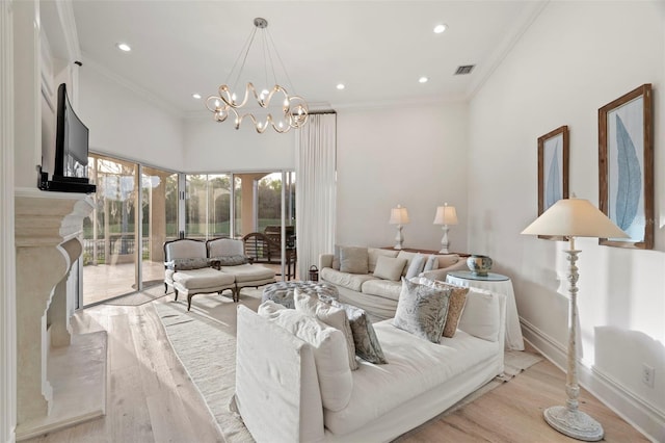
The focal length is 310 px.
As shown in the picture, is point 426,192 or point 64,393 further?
point 426,192

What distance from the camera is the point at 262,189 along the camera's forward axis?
626cm

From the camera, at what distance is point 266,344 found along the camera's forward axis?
1683mm

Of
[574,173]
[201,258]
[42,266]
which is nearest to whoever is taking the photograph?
[42,266]

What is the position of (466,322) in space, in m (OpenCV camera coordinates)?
(1.05, 0.79, 2.46)

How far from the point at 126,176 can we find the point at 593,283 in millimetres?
5997

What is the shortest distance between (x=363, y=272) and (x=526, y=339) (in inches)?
85.5

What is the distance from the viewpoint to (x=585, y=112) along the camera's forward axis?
95.9 inches

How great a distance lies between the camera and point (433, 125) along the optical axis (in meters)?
5.37

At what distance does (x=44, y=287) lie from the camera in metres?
1.99

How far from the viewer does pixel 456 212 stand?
17.4 ft

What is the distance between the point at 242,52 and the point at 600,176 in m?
3.89

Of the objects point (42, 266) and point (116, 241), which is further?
point (116, 241)

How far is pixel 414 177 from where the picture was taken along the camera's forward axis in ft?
17.9

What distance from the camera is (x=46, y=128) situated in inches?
116

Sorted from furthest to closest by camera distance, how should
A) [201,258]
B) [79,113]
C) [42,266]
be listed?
[201,258] > [79,113] > [42,266]

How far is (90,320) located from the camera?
3.83 metres

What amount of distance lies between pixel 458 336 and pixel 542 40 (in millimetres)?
2857

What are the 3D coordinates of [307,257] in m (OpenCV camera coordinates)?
(-0.48, 0.67, 5.88)

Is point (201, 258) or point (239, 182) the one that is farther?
point (239, 182)

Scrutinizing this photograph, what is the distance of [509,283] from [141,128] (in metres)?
5.67

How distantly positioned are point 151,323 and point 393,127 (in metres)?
4.68

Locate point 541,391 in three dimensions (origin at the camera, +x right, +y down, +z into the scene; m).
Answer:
(1.55, 1.26, 2.32)
